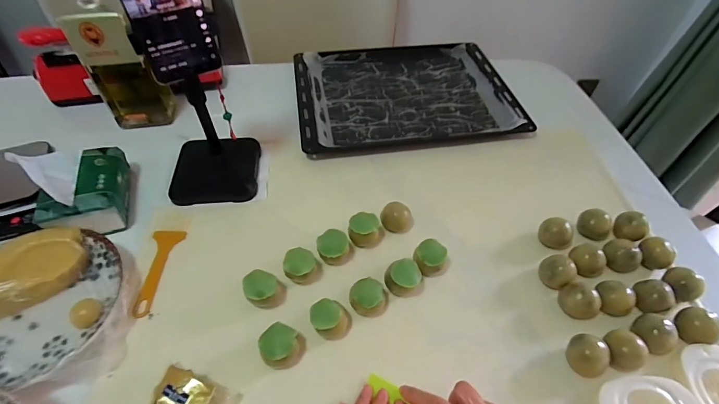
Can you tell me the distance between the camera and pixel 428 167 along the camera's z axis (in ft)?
1.975

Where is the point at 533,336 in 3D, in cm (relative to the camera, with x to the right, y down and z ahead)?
(19.8, 15.3, 43.1)

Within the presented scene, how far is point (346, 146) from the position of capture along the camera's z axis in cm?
62.0

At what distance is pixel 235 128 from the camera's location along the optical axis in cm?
61.0

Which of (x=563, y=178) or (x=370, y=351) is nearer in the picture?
(x=370, y=351)

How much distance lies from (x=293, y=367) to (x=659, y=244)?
0.467 meters

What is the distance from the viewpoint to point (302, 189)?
56.5 cm

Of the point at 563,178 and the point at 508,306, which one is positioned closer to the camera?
the point at 508,306

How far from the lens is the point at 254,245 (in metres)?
0.513

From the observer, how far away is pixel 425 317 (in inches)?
17.55

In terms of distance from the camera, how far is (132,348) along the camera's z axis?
413 millimetres

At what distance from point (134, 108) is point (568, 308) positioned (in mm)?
723

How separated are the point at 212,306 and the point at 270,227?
4.97 inches

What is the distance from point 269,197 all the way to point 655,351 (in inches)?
19.77

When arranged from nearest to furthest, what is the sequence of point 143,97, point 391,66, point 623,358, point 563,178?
point 623,358
point 563,178
point 143,97
point 391,66

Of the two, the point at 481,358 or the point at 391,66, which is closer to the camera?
the point at 481,358

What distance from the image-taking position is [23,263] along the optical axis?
16.58 inches

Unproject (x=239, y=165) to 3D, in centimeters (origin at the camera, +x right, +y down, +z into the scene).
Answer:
(-18.1, -5.6, 57.3)

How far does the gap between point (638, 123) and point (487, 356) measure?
1.240 m

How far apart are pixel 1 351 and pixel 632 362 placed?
2.169 ft

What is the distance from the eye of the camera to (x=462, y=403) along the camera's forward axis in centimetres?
34.4

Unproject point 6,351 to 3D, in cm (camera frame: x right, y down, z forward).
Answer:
(-37.3, 15.8, 39.9)

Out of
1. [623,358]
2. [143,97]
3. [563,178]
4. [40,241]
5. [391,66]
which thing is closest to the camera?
[623,358]
